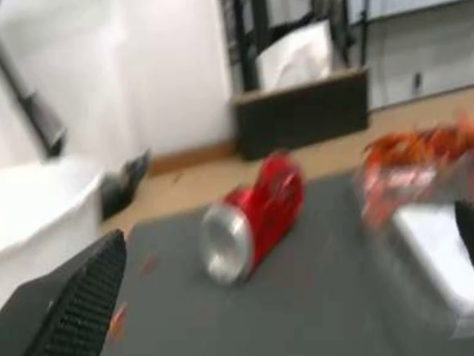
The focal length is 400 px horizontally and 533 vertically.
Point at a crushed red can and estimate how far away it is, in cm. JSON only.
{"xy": [243, 227], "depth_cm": 33.7}
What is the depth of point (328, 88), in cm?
64.7
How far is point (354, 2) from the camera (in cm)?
248.8
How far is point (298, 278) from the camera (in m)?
0.345
